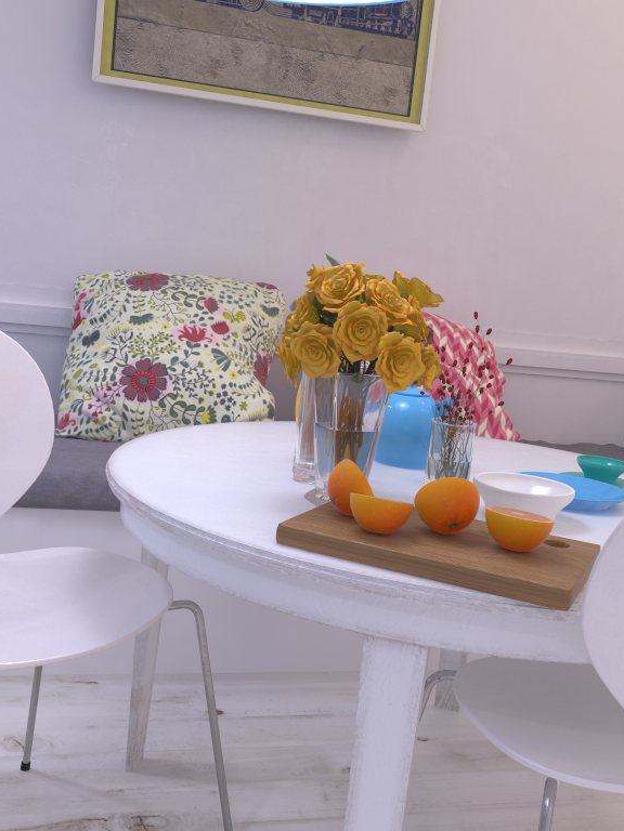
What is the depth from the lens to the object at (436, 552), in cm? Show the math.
Edge pixels: (288, 519), (587, 580)
Actual span parallel to the image plane: about 37.4 cm
Span in the image = sqrt((587 - 288)^2 + (580 - 519)^2) = 305 px
Focal length: about 960 px
Depth = focal length * actual span / span in the image = 960 * 37.4 / 305 = 117.7 cm
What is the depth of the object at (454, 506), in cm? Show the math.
Edge pixels: (328, 490), (552, 526)
Actual span parallel to the image plane: about 27.3 cm
Span in the image = sqrt((552 - 328)^2 + (526 - 490)^2) = 227 px
Depth = focal length * actual span / span in the image = 960 * 27.3 / 227 = 115.5 cm
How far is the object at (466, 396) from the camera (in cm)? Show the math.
Edge pixels: (462, 325), (465, 478)
Actual span parallel to the image plane: about 25.0 cm
Span in the image = sqrt((465 - 462)^2 + (478 - 325)^2) = 153 px
Depth = focal length * actual span / span in the image = 960 * 25.0 / 153 = 156.9 cm
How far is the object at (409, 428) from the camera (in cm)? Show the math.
Edge pixels: (413, 386), (398, 467)
Actual span parallel to the image plane: about 14.8 cm
Span in the image = sqrt((413 - 398)^2 + (467 - 386)^2) = 82 px
Depth = focal length * actual span / span in the image = 960 * 14.8 / 82 = 173.3 cm
